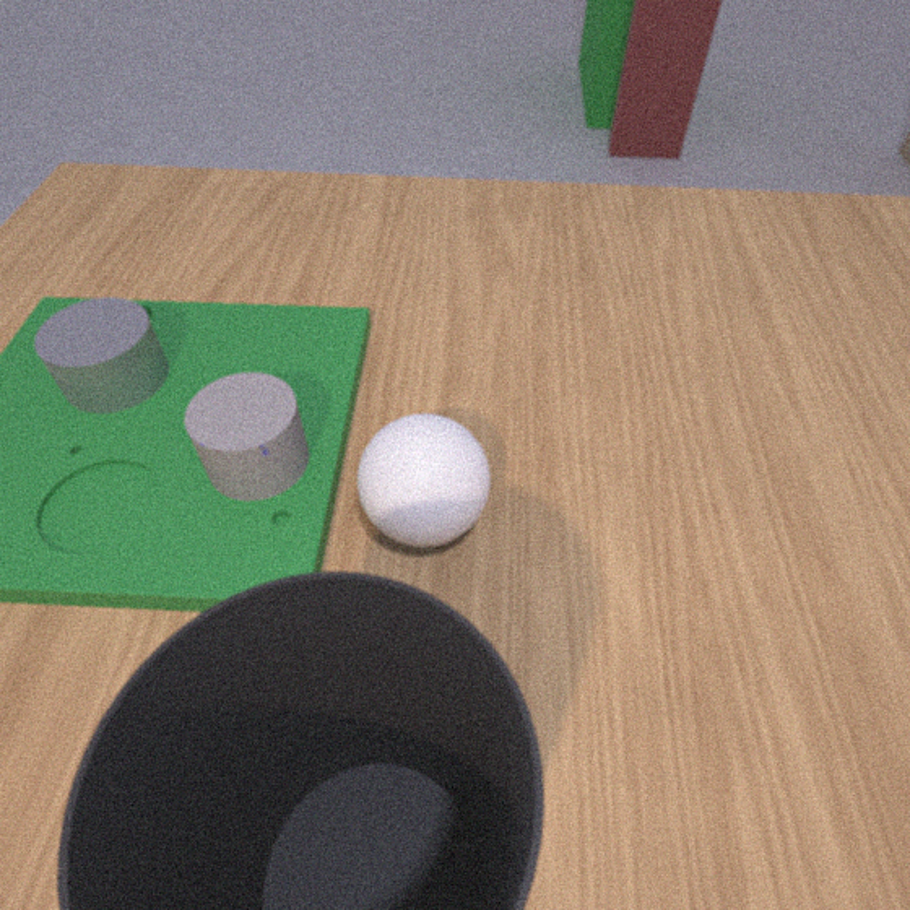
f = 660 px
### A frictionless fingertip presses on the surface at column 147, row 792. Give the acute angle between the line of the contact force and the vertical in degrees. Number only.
90

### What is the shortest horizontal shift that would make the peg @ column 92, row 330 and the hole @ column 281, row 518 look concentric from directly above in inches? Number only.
5.3

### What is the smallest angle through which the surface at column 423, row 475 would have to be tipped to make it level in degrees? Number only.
35

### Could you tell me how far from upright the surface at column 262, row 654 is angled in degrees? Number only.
0

